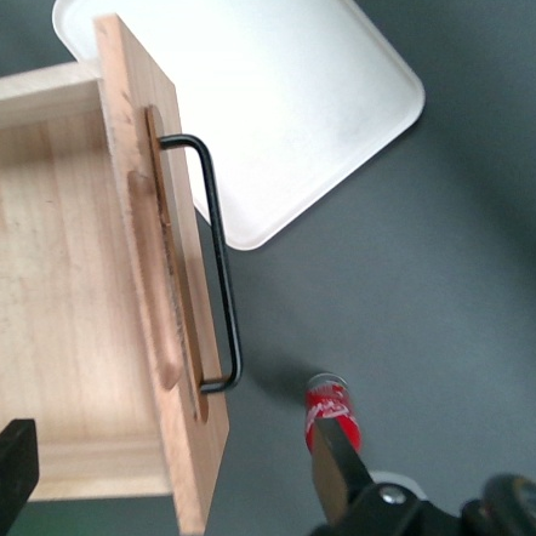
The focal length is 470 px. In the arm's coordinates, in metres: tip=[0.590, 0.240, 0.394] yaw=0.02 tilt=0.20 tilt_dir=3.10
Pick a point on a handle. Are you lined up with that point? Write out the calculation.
Handle: at (211, 386)
Where the gripper would land: (235, 316)
Offset right in the picture ≈ -0.015 m
Offset up in the picture ≈ -0.044 m
Picture right, in the arm's axes = (cos(yaw), sin(yaw)) = (cos(0.02), sin(0.02)) = (1.000, 0.020)
Picture up, in the arm's axes = (-sin(yaw), cos(yaw)) = (-0.020, 1.000)
Move = offset right × picture right + offset up × picture up = -0.015 × (1.000, 0.020) + (-0.044) × (-0.020, 1.000) = (-0.014, -0.044) m
Target = tip + move = (0.590, 0.240) + (-0.014, -0.044) = (0.576, 0.196) m
Length of the move = √((-0.014)² + (-0.044)²) = 0.046 m
Lined up (within 0.02 m)? 0.046 ≥ 0.02, so no
